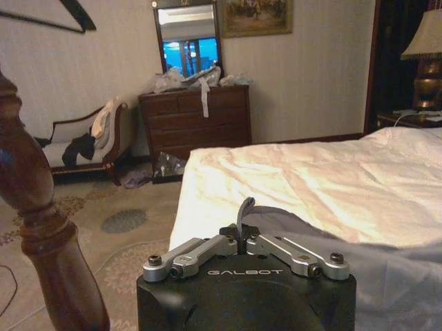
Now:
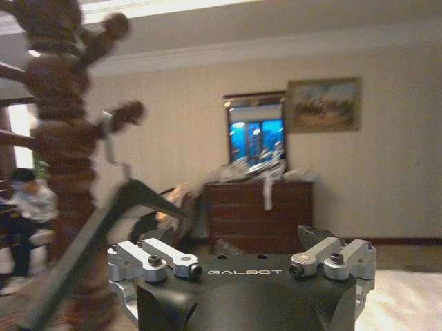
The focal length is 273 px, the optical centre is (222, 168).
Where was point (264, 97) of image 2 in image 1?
out of view
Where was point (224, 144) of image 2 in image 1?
[156, 51]
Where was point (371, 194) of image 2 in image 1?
[302, 98]
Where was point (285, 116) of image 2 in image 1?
[218, 18]
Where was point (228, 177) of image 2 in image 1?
[163, 86]
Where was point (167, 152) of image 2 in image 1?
[92, 65]
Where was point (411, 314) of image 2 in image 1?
[324, 165]
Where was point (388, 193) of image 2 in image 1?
[317, 96]
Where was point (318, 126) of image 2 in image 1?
[252, 29]
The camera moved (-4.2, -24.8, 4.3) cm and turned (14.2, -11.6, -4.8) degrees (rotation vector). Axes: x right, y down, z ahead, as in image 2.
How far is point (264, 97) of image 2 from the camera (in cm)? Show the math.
Same point in image 1: out of view, so can't triangulate
Depth by eye ~ 326.3 cm
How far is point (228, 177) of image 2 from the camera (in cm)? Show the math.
Same point in image 1: (163, 86)
Lens distortion: small
With the camera's turn undone = (163, 86) rotated by (-14.2, 11.6, 4.8) degrees = (224, 155)
Disparity in y = 155 - 177 = -22 px
Pixels from centre = 155 - 168 = -13 px
Depth = (focal length * move down - pixels from centre * move ahead) / disparity = (273 * (-24.8) - (-13) * 4.3) / (-22) = (-6770.4 - (-55.9)) / (-22) = -6714.5 / (-22) = 305.2 cm
